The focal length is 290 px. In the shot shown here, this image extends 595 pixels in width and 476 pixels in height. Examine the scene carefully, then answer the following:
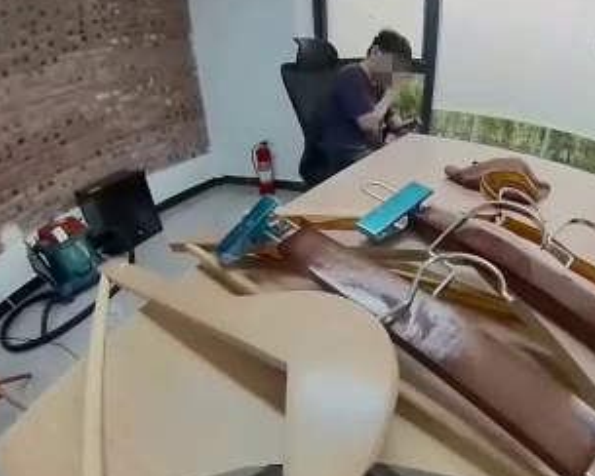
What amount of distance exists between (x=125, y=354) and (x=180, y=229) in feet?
7.552

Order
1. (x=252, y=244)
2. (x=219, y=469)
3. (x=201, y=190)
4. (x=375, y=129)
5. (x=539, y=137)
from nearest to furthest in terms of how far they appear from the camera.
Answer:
(x=219, y=469)
(x=252, y=244)
(x=375, y=129)
(x=539, y=137)
(x=201, y=190)

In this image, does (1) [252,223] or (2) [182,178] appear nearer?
(1) [252,223]

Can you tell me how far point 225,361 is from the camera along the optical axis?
14.3 cm

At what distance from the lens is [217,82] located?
277.4cm

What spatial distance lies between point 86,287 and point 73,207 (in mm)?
763

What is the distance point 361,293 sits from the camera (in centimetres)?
14.2

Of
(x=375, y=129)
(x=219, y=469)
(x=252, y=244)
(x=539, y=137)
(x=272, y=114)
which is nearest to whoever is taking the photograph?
(x=219, y=469)

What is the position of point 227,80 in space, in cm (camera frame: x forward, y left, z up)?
(271.5, 64.8, 146.6)

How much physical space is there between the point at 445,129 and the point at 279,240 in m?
2.447

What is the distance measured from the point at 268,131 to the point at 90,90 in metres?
1.482

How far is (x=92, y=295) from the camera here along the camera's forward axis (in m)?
1.617

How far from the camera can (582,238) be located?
26.5 centimetres

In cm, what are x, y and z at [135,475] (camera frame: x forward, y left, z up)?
(9.7, 7.8, -10.1)

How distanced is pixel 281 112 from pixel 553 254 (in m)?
2.689

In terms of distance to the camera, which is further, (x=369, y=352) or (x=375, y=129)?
(x=375, y=129)

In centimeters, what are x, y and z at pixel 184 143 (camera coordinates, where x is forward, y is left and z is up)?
(287.4, 108.6, 94.3)

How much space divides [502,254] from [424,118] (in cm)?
239.0

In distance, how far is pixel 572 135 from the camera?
5.450 feet

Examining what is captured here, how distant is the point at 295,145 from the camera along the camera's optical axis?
266.3cm

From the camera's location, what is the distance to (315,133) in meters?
1.666

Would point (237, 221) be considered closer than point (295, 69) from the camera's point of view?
No

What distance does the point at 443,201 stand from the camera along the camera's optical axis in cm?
35.4
